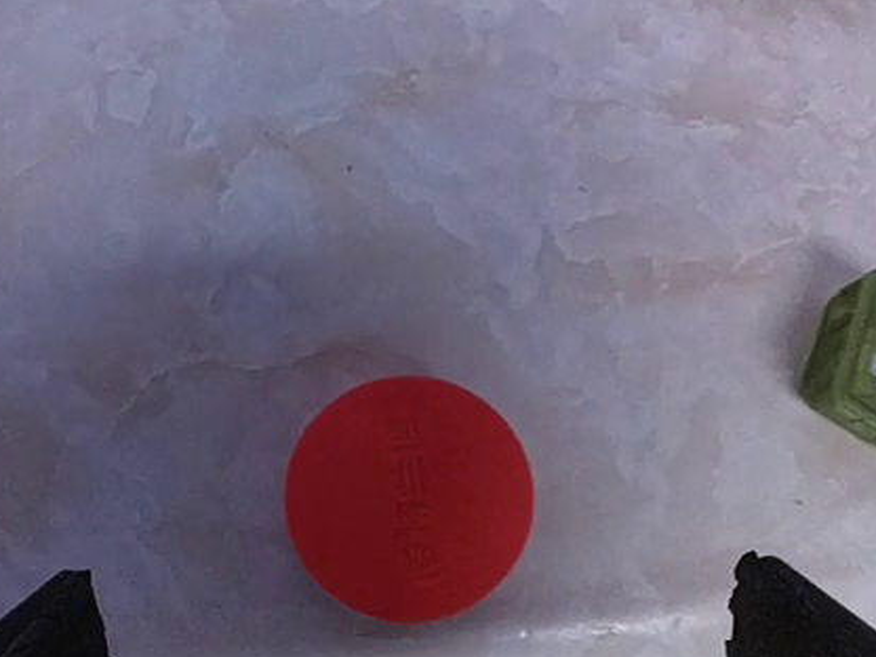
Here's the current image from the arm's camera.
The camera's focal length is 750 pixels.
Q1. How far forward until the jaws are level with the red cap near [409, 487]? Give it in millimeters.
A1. 46 millimeters

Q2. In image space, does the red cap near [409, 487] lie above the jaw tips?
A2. yes

